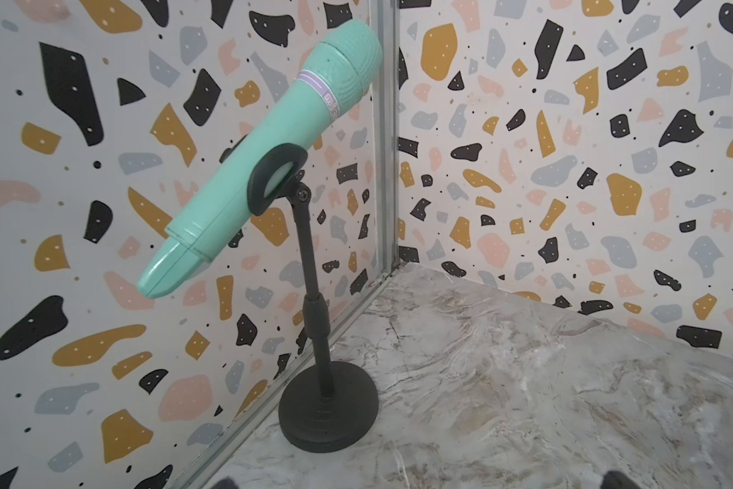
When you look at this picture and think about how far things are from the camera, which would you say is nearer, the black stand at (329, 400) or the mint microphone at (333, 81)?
From the camera's viewpoint, the closer of the black stand at (329, 400) and the mint microphone at (333, 81) is the mint microphone.
